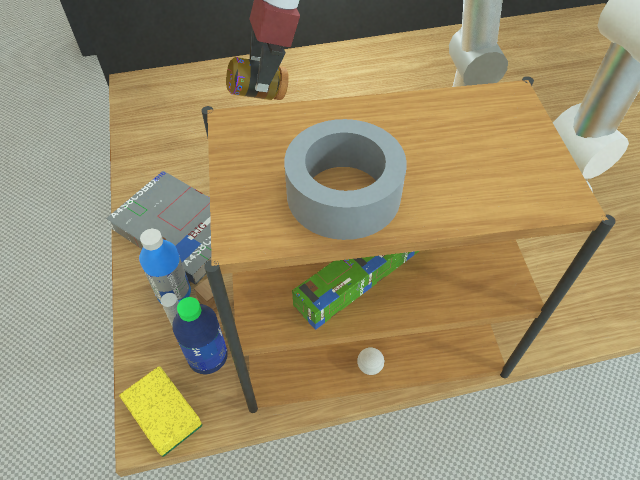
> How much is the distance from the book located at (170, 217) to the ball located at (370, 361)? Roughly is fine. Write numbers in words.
Four hundred forty-six millimetres
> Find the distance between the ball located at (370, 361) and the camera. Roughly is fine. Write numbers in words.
Seven hundred ninety-eight millimetres
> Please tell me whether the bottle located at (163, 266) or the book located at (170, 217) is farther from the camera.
The book
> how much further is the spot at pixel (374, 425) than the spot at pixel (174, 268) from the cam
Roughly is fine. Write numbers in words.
Six hundred eighty-six millimetres
